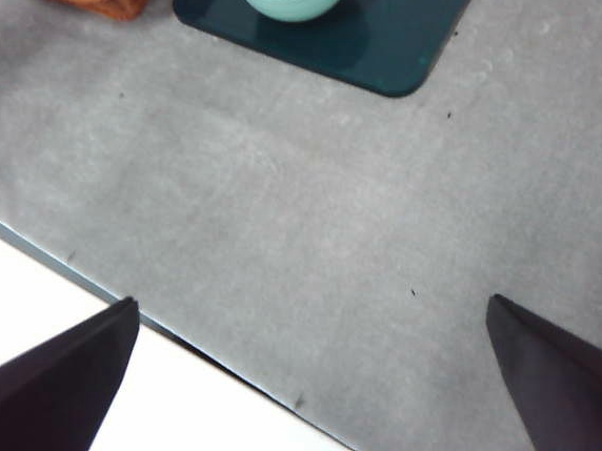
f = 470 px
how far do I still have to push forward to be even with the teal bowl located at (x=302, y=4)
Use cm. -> 32.5
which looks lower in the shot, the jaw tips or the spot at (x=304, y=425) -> the spot at (x=304, y=425)
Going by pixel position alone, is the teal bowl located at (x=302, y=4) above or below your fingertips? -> above
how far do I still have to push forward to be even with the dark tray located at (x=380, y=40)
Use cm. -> 34.7
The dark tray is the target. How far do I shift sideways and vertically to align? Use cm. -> right 6.1, up 4.9
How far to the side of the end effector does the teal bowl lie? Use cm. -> left 0.9
